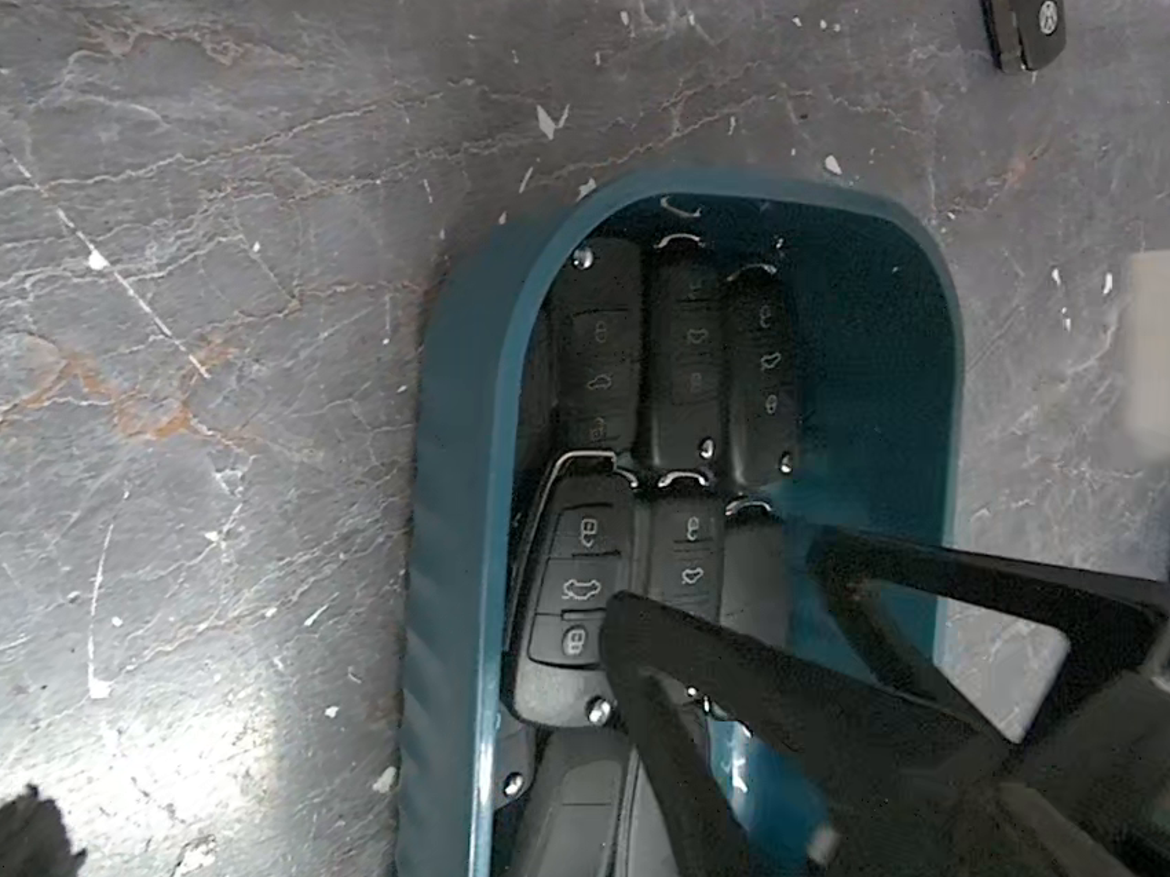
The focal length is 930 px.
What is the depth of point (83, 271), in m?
0.209
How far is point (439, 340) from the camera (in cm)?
23.2
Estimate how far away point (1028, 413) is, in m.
0.420
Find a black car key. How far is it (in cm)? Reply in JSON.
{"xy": [760, 309], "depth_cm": 29.6}
